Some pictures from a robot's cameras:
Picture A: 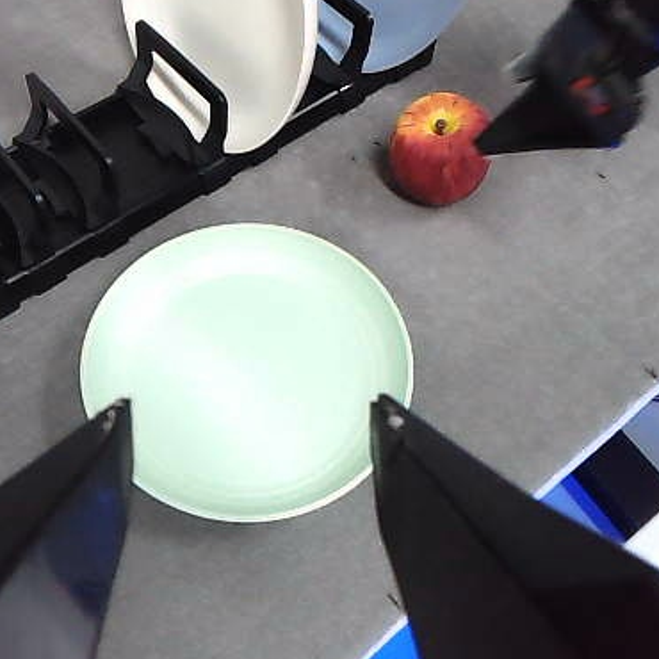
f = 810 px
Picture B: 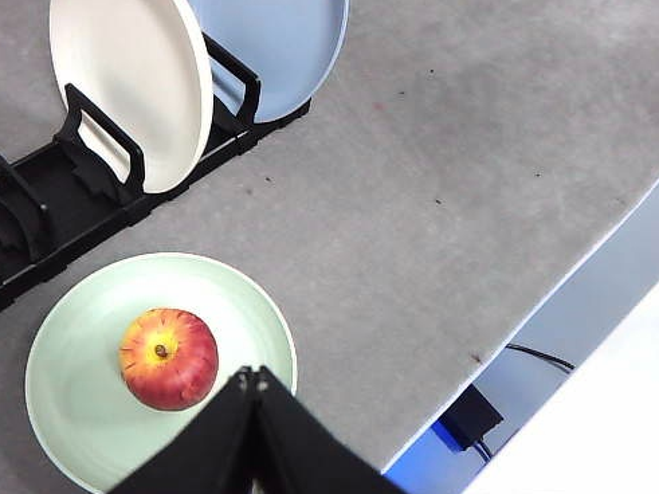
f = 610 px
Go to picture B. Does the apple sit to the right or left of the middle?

Left

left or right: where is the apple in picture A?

Right

